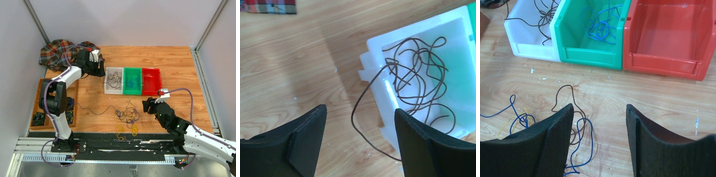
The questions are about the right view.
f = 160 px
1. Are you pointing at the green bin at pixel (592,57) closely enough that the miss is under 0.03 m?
No
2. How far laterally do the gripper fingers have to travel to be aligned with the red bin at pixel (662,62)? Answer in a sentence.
Relative to the jaws, the side-to-side position of the red bin at pixel (662,62) is 8.8 cm right.
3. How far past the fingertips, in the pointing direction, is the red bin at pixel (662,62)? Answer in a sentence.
The forward distance from the fingertips along the tool axis to the red bin at pixel (662,62) is 9.8 cm.
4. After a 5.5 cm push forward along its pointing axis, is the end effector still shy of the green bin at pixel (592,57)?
Yes
